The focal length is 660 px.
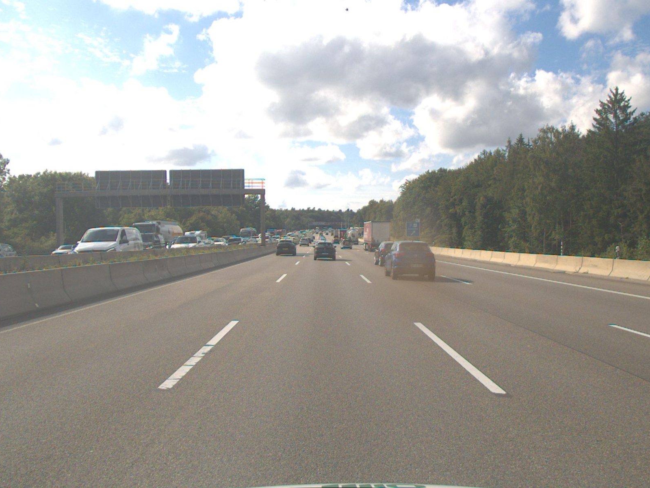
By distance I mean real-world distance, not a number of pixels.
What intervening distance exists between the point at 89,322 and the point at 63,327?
25.8 inches

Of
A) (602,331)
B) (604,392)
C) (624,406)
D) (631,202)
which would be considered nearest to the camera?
(624,406)

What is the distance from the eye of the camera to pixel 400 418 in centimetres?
577

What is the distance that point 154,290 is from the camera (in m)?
20.2

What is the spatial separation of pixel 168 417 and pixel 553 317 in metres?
9.92

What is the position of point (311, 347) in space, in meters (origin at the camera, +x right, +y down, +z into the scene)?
(-0.19, 1.42, 9.55)

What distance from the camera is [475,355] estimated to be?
9105 mm

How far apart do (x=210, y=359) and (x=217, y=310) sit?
20.8ft

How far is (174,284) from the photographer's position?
23.0 metres

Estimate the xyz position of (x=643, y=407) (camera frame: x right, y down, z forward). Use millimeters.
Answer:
(3017, 1471, 6155)

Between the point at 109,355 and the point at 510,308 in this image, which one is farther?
the point at 510,308

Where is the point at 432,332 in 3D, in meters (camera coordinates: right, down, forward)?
(1.83, 1.43, 11.21)

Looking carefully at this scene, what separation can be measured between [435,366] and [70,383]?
4283mm

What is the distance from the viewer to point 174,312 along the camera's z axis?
14119 millimetres

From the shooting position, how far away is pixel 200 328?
1152 cm

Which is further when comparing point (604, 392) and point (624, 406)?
point (604, 392)

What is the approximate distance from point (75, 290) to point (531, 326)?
1073cm

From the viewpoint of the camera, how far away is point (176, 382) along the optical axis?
7.19 meters

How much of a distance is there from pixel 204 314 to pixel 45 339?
3.90 metres

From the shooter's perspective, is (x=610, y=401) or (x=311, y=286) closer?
(x=610, y=401)

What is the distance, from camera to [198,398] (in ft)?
21.3

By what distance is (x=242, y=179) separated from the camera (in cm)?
7964

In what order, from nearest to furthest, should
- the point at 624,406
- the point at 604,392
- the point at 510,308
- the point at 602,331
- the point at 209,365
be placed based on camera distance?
the point at 624,406, the point at 604,392, the point at 209,365, the point at 602,331, the point at 510,308
